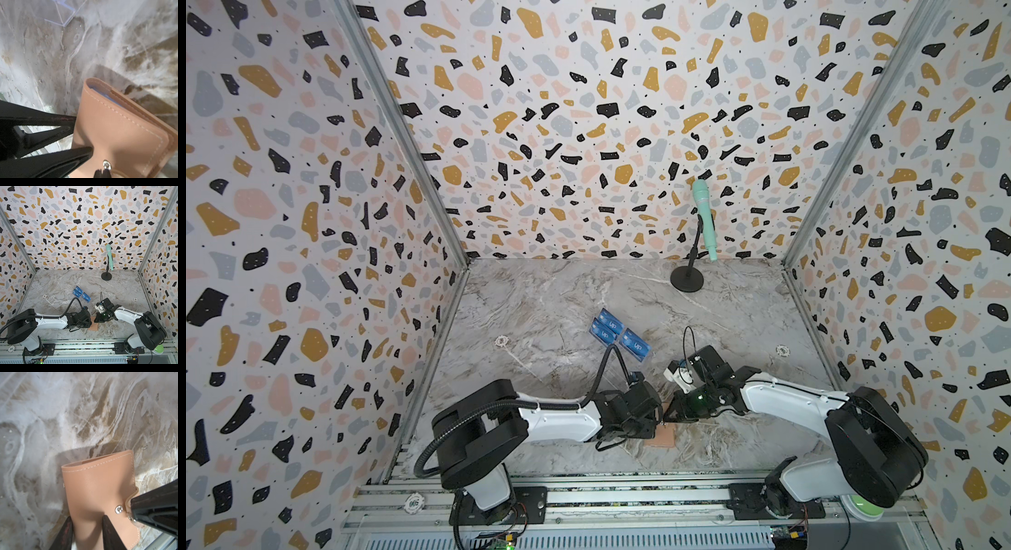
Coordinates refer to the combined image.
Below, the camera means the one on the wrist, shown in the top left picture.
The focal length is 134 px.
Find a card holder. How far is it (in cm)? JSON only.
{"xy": [122, 131], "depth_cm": 9.0}
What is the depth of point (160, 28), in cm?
7.7
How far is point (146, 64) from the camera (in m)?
0.09
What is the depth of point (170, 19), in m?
0.07
